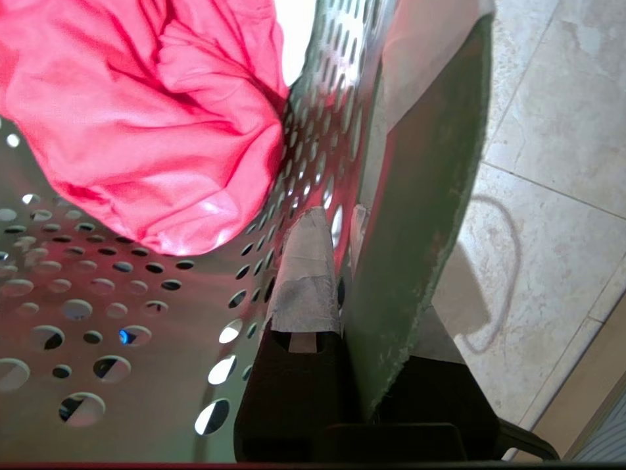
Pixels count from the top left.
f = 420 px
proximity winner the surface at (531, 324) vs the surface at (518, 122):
the surface at (518, 122)
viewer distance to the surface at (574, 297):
33.6 inches
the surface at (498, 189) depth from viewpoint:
30.6 inches
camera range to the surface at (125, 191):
9.1 inches
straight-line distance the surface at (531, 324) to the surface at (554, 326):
1.9 inches
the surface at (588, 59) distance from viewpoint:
28.3 inches
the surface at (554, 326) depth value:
34.4 inches
